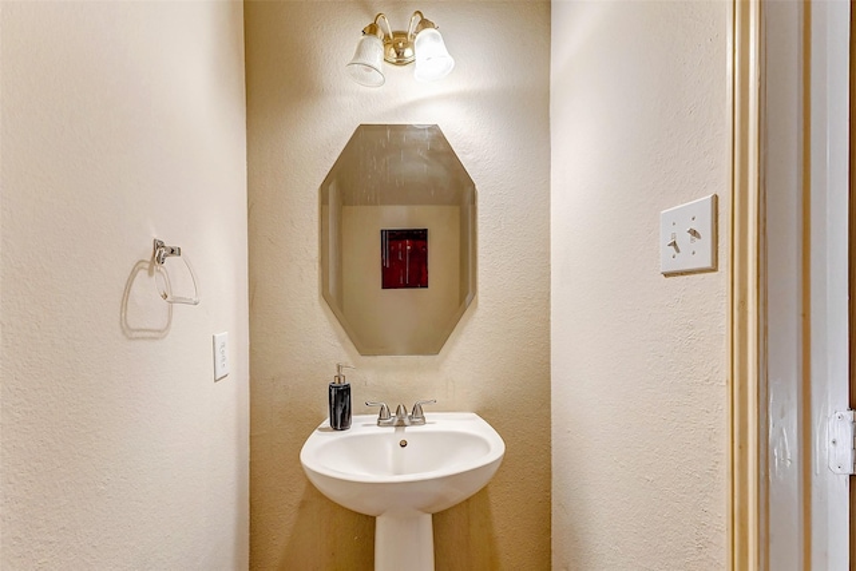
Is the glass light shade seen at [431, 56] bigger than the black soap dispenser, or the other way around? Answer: the black soap dispenser
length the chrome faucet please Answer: 0.20 m
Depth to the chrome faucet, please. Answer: 1.43 m
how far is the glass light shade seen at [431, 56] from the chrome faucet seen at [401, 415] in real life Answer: 1.02 m
